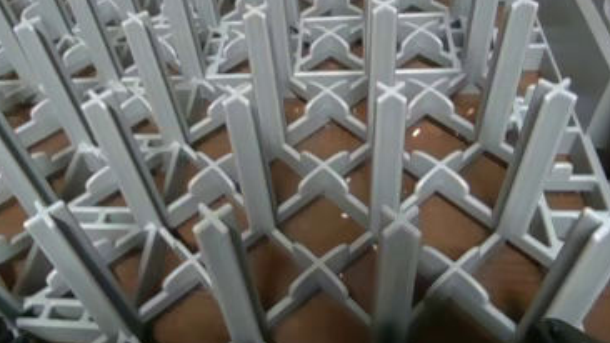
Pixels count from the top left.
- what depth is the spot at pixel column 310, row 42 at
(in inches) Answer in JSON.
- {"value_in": 13.3}
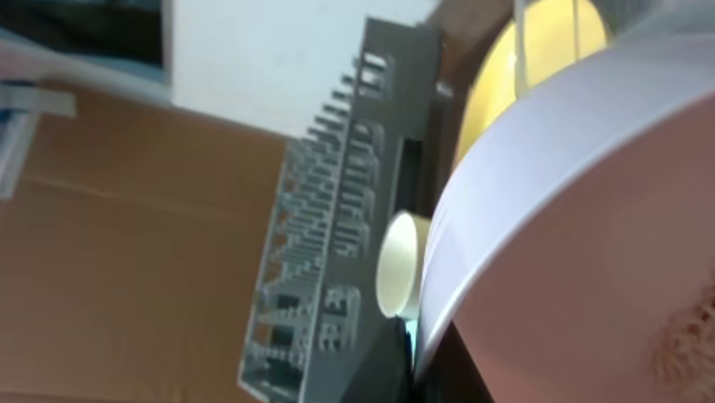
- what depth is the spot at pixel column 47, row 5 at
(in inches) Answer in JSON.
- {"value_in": 39.3}
